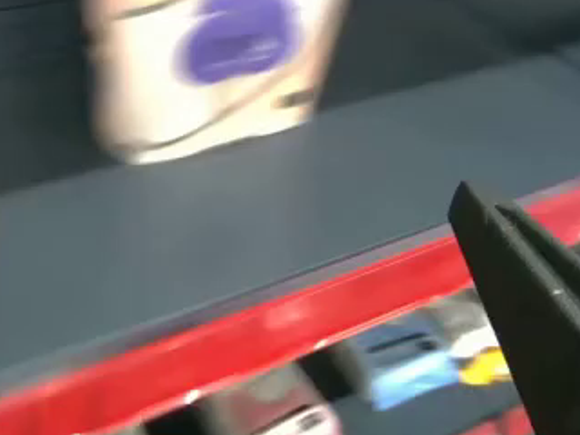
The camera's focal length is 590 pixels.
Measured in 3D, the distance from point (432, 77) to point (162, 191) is 11 inches.
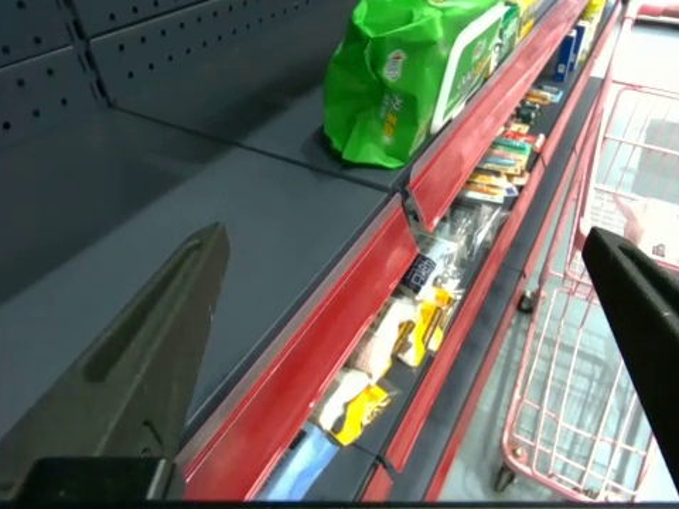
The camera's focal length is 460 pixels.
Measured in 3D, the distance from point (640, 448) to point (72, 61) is 51 inches.
